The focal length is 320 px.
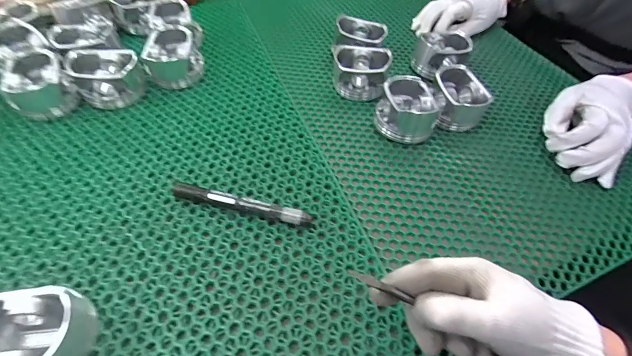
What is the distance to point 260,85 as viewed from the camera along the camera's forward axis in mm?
453

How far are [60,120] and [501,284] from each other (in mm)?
498

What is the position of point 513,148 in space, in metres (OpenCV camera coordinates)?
(0.253, -0.038, 0.412)

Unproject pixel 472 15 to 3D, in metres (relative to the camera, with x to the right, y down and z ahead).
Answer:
(0.261, -0.270, 0.534)

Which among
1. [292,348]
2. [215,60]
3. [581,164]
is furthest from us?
[215,60]

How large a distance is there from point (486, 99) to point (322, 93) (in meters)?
0.211

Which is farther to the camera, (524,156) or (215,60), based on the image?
(215,60)

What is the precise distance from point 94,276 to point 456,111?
443 millimetres

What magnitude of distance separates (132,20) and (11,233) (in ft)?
1.145

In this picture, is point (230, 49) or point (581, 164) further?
point (230, 49)

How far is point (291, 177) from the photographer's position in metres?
0.361

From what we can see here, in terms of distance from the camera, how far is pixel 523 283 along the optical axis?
23.2cm

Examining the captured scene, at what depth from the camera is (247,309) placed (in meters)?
0.277

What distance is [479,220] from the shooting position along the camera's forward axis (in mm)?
343

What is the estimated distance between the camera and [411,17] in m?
0.590

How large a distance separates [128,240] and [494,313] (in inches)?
12.40

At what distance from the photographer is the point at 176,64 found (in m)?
0.423

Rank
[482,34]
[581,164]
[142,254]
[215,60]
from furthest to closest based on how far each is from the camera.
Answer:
1. [482,34]
2. [215,60]
3. [581,164]
4. [142,254]

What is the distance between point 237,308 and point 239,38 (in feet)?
1.370

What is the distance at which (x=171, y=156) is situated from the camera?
1.217ft

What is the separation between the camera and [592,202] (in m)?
0.368

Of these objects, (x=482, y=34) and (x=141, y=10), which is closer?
(x=141, y=10)

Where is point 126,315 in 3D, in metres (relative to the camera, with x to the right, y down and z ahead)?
(-0.160, 0.116, 0.271)
